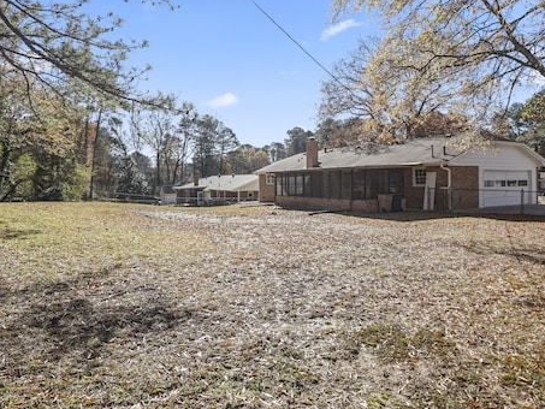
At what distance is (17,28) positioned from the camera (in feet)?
16.6

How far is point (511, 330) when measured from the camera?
382 cm

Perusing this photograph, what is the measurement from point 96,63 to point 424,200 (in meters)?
15.2

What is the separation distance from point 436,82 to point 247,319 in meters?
8.60

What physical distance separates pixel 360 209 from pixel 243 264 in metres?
13.0

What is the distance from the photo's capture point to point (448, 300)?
4.70m

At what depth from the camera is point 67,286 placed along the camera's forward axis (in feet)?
15.8

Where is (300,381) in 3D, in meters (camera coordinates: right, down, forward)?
(0.21, 1.34, 2.85)

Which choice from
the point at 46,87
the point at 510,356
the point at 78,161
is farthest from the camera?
the point at 78,161

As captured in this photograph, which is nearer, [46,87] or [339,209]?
[46,87]

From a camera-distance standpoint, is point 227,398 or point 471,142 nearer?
point 227,398

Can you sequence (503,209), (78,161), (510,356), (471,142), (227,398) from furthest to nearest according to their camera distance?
(78,161) → (503,209) → (471,142) → (510,356) → (227,398)

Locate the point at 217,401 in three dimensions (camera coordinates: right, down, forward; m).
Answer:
(-0.38, 1.35, 2.59)

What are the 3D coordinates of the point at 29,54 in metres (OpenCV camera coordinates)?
(-3.57, -2.21, 5.24)

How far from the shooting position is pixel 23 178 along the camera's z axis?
20.3 meters

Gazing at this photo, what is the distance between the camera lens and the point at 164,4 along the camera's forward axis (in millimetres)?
5402

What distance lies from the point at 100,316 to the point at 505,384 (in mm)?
3776

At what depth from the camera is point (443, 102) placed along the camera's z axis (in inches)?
445

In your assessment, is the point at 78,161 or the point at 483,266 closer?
the point at 483,266

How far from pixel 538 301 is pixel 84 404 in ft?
16.7

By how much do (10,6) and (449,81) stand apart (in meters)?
9.57

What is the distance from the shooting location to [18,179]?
792 inches

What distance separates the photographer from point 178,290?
16.2 feet
